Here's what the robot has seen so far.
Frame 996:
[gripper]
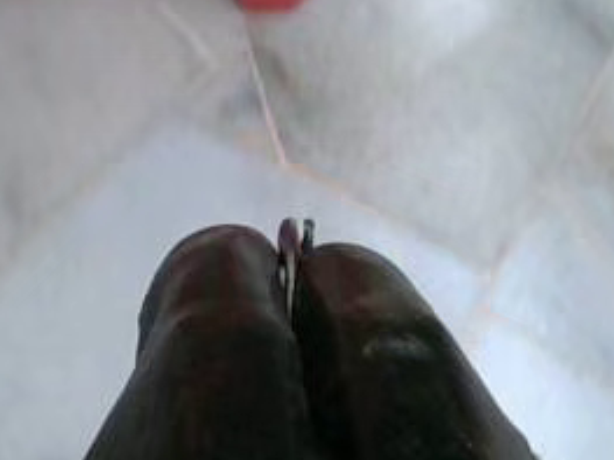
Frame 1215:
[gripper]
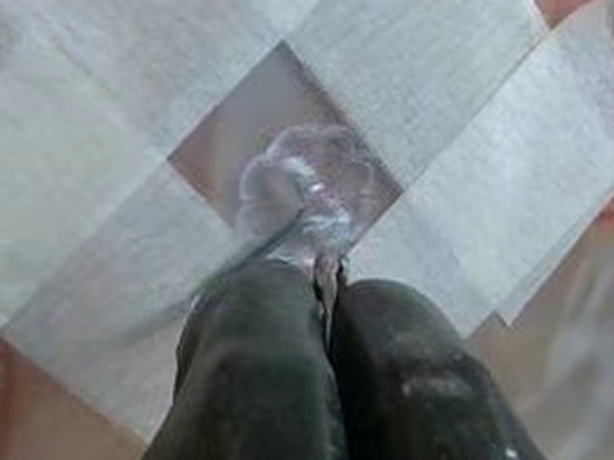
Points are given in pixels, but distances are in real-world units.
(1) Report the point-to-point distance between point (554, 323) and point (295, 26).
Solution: 3.1in
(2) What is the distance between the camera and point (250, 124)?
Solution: 5.1in
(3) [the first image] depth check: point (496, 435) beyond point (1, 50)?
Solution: no
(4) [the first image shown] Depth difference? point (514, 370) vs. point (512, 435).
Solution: 24.4in
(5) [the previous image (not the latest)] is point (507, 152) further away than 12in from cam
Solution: yes
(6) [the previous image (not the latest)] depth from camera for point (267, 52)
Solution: 27.0in
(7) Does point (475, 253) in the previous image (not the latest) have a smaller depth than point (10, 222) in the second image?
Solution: no
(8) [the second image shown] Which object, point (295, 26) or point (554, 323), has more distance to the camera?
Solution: point (554, 323)
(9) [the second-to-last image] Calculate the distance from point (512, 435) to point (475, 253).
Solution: 25.0in
